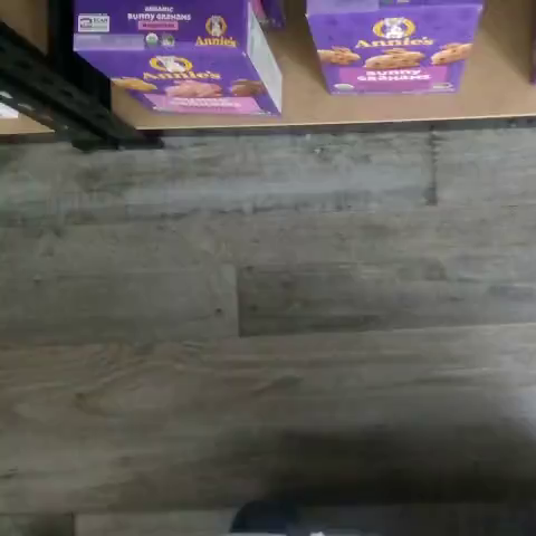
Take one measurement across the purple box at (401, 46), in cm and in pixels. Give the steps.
True span ≈ 13.8 cm
Opposite edges: (316, 46), (471, 46)
Span in the image = 471 − 316 = 155 px
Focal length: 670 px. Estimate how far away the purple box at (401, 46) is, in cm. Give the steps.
Depth = focal length × true span ÷ span in the image = 670 × 13.8 ÷ 155 = 59.7 cm
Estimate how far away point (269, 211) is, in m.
0.799
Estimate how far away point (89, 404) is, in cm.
79.4
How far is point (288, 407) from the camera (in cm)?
78.3
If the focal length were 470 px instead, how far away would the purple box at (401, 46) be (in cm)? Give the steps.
Depth = focal length × true span ÷ span in the image = 470 × 13.8 ÷ 155 = 41.8 cm
